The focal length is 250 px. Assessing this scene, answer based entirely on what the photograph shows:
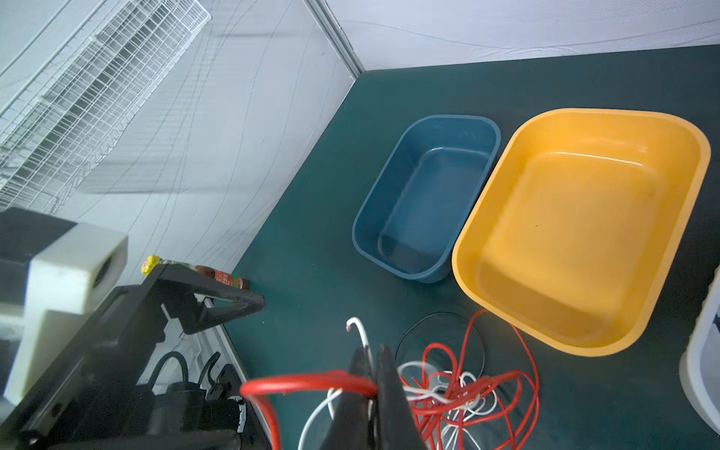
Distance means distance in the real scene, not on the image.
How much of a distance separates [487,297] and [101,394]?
0.342 metres

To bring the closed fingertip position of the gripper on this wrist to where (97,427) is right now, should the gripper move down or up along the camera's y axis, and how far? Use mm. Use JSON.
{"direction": "down", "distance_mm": 69}

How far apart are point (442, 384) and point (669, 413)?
0.625 feet

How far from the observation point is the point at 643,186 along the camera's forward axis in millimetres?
282

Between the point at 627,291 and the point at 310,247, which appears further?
the point at 310,247

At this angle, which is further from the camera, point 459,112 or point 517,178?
point 459,112

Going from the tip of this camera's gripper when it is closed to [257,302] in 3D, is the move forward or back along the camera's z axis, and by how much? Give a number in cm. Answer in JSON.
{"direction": "forward", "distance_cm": 13.1}

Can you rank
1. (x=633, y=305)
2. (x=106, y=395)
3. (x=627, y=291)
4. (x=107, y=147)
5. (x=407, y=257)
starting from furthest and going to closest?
(x=107, y=147) → (x=407, y=257) → (x=627, y=291) → (x=633, y=305) → (x=106, y=395)

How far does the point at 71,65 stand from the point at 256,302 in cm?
51.0

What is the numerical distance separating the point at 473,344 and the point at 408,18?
59.3cm

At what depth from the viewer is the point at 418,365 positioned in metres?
0.326

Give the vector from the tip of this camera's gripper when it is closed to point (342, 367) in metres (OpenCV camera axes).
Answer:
(-0.043, 0.161, 0.284)

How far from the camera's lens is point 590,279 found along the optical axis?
0.893ft

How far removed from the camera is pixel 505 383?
274 mm

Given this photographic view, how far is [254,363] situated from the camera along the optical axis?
0.473 meters

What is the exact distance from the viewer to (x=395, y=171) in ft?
1.439

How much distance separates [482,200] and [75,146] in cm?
65.9

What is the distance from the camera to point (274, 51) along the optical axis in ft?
1.991

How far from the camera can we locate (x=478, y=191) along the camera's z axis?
0.316 metres

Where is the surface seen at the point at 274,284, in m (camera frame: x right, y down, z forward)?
(-0.210, 0.137, 0.543)

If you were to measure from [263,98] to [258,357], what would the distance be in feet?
1.782

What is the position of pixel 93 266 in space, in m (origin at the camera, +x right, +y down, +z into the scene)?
(-0.127, 0.021, 0.115)

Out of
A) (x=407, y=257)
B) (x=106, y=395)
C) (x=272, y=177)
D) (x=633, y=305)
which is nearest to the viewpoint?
(x=106, y=395)

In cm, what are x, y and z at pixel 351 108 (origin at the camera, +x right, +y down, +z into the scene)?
(-5.6, -28.0, 70.0)

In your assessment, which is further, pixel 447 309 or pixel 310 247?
pixel 310 247

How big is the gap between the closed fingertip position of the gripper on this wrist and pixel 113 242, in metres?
0.140

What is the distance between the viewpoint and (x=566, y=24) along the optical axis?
397 millimetres
